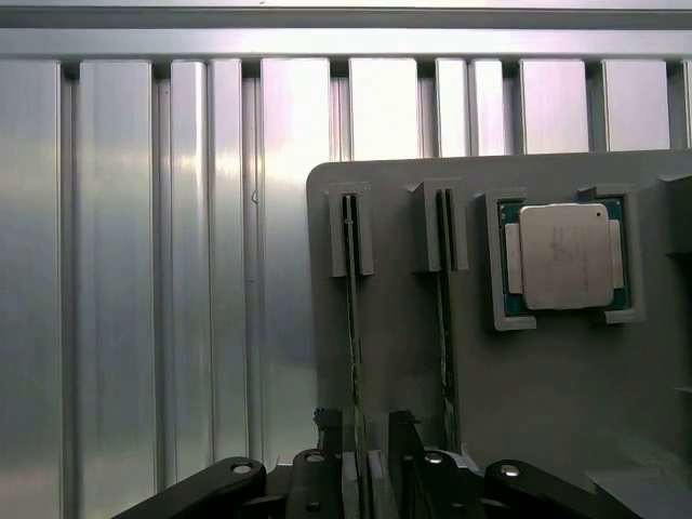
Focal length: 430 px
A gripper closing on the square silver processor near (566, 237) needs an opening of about 4 centimeters.
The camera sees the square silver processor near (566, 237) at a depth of 17 centimeters.
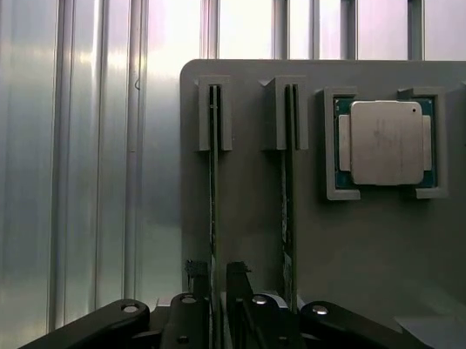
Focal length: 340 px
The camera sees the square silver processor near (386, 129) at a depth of 17 centimeters.
